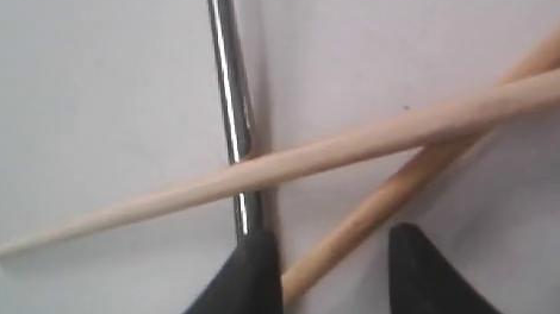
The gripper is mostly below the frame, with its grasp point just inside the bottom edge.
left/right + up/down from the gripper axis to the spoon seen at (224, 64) You'd move 2.3 centimetres left and 3.9 centimetres up.
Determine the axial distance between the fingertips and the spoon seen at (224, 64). That'd be 4.4 centimetres.
